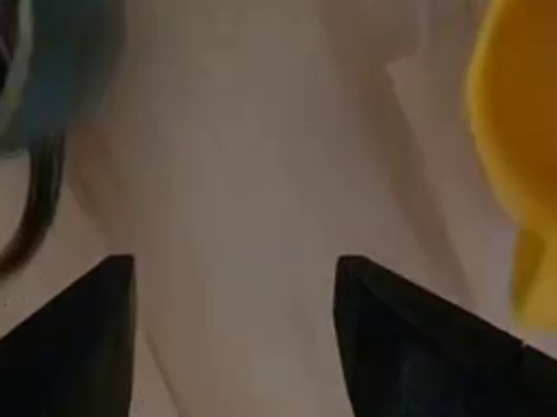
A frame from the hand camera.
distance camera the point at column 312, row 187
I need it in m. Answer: around 0.284 meters
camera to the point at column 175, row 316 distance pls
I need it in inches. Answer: around 11.9 inches
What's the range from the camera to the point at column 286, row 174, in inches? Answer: around 11.2 inches
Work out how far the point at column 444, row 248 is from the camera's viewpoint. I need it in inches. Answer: around 11.0 inches
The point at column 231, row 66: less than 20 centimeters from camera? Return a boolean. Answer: false
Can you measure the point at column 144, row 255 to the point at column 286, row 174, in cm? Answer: around 7.1 centimeters
